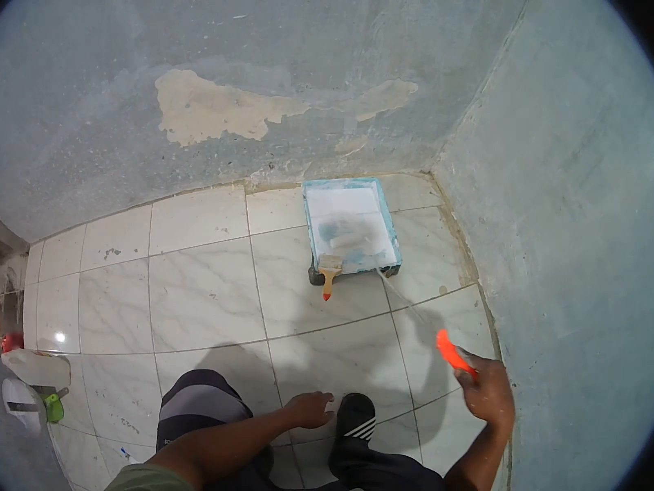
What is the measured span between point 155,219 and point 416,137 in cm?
107.6

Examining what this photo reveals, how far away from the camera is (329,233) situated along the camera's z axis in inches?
32.46

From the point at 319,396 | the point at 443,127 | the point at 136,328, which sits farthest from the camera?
the point at 443,127

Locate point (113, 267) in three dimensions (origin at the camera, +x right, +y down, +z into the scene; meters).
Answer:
(-0.820, 0.082, 0.715)

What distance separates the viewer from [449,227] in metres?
0.94

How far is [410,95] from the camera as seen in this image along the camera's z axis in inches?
27.24

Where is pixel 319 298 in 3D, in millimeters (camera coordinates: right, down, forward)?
(-23, 163, 766)

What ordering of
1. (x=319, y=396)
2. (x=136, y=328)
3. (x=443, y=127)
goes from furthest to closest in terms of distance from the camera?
(x=443, y=127), (x=136, y=328), (x=319, y=396)

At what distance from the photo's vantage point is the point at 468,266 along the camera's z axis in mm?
895

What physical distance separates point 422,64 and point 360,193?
20.19 inches

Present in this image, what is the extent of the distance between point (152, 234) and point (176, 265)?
0.603ft

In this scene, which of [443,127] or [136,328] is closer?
[136,328]

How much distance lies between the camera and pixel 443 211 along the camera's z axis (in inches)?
38.03

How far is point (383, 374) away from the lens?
2.339 feet

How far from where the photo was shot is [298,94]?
627 millimetres

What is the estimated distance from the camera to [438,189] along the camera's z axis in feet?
3.30

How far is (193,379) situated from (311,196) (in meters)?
0.67

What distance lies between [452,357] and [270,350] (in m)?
0.52

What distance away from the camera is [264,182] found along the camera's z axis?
0.91 meters

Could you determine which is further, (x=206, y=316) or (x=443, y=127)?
(x=443, y=127)

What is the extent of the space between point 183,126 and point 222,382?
2.298 ft

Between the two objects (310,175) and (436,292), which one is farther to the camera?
(310,175)

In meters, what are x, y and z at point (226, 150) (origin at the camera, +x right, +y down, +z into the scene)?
(-0.330, -0.317, 0.751)
